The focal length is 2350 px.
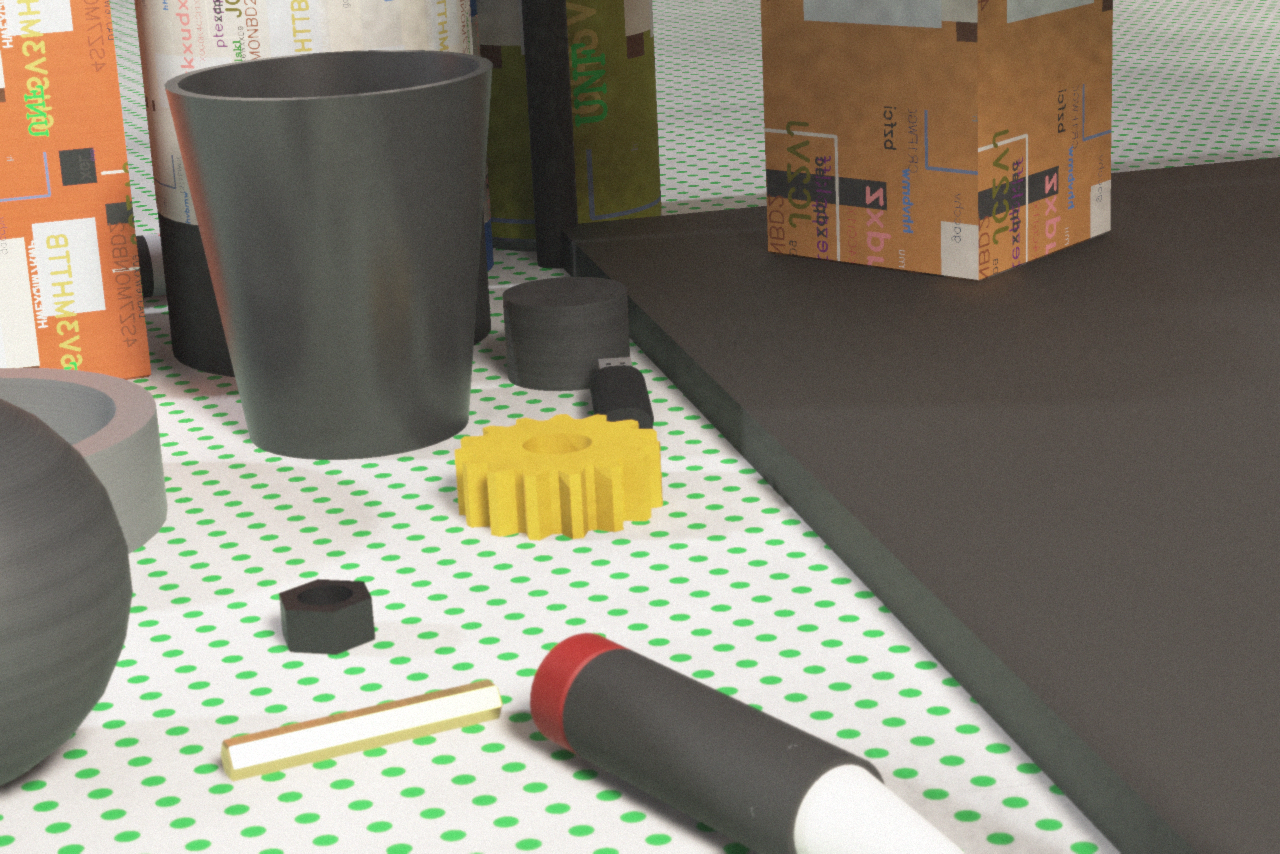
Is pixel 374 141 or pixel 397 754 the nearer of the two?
pixel 397 754

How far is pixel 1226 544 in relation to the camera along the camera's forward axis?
0.43 metres

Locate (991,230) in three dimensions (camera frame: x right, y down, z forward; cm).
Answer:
(9.4, -5.2, 62.6)

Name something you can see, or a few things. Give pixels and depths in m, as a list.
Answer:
- gear [559, 476]: 0.481 m

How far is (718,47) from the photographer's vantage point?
116.7 centimetres

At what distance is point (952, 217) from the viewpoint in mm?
625

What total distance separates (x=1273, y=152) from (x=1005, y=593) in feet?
1.57

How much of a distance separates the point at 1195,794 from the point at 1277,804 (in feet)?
0.04

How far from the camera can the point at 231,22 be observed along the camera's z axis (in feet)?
1.92

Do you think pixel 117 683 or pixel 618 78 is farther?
pixel 618 78

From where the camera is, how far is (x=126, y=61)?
4.005ft

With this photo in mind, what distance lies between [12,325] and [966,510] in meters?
0.27

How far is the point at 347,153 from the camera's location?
51.1cm

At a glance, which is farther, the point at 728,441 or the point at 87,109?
the point at 87,109

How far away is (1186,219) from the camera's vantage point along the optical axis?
687mm

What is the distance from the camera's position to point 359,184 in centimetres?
51.4

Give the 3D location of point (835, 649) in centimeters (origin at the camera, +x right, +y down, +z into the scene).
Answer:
(3.5, 4.0, 41.9)
